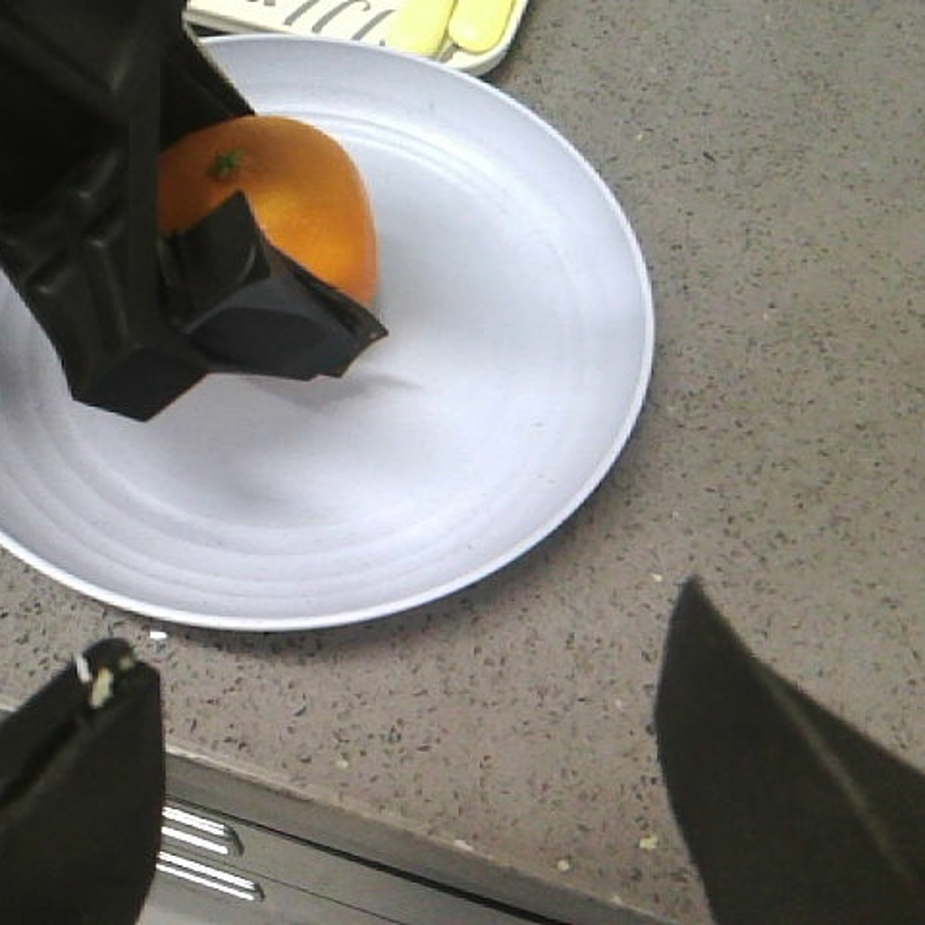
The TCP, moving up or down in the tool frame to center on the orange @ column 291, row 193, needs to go 4.2 centimetres up.
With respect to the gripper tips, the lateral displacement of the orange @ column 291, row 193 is 3.0 centimetres to the left.
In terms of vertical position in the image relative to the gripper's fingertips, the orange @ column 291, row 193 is further up.
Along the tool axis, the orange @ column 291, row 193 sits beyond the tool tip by 17.6 centimetres.
